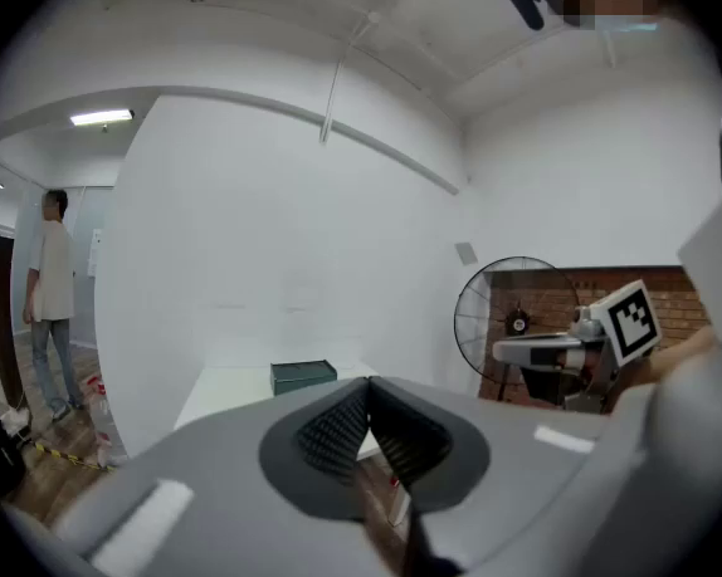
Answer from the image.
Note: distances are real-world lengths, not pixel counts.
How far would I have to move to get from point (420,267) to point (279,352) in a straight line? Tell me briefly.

The straight-line distance between point (420,267) and point (279,352) is 1.02 m.

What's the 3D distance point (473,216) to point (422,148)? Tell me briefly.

The Euclidean distance from point (473,216) to point (422,148) measures 0.77 m.

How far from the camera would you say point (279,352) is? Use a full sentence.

From where the picture was taken, point (279,352) is about 0.83 m away.

